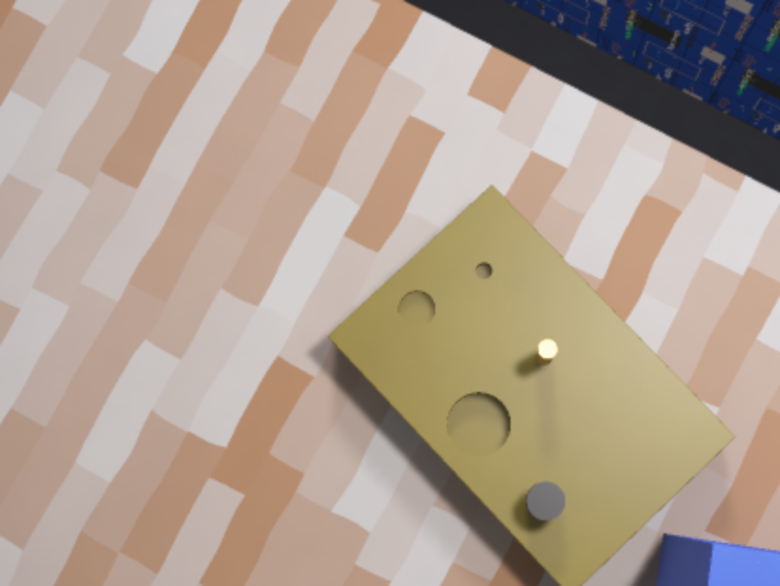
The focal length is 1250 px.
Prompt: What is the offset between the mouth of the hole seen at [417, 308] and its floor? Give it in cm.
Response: 0.5 cm

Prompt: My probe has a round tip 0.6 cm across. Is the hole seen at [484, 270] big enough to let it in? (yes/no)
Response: yes

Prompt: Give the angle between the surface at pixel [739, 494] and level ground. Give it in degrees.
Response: 0 deg

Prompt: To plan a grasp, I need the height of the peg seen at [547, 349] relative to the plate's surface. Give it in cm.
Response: 3.7 cm

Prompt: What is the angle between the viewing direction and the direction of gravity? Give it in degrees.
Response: 10 deg

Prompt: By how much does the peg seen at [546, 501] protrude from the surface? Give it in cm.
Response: 2.2 cm

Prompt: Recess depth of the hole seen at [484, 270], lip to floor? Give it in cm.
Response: 0.8 cm

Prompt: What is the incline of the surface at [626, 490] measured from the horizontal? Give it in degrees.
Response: 0 deg

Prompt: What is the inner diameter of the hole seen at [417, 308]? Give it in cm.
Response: 2.0 cm

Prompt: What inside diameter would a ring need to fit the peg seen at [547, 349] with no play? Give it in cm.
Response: 1.0 cm

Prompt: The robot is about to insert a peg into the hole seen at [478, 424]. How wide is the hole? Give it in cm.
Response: 3.5 cm

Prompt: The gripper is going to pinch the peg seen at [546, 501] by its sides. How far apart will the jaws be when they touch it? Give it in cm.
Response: 2.0 cm

